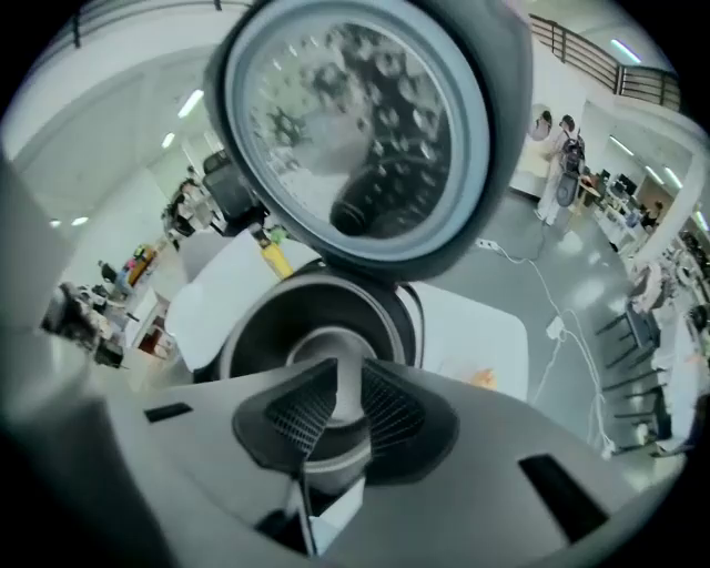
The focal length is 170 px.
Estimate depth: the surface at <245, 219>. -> 1.579 m.
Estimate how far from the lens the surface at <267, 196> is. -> 0.199 m.
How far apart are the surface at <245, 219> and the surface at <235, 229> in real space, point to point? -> 0.157 m.
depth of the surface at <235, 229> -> 1.516 m.
